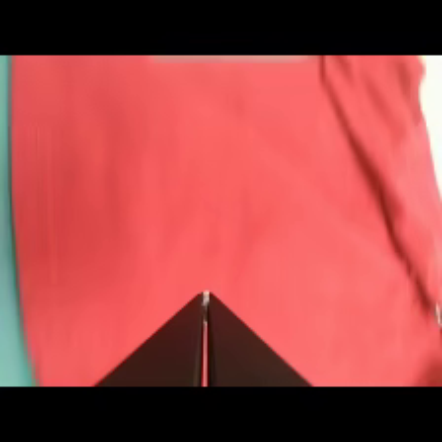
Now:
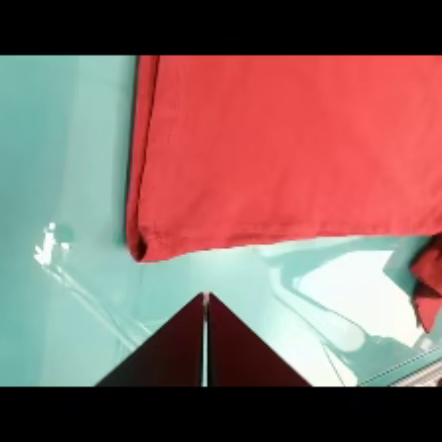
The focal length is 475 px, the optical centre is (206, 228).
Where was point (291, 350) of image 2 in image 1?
out of view
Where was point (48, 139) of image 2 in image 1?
out of view
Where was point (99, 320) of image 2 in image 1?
out of view
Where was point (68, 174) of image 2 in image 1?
out of view
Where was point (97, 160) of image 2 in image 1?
out of view
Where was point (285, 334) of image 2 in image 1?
out of view
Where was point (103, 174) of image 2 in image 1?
out of view
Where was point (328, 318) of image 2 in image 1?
out of view
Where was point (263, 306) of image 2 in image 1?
out of view
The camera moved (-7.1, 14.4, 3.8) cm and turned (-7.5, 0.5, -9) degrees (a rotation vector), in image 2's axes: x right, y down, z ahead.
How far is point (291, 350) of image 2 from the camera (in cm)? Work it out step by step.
In image 1: out of view, so can't triangulate
Depth ≈ 44.2 cm
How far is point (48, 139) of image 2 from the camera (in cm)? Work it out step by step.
In image 1: out of view, so can't triangulate
Depth ≈ 24.2 cm
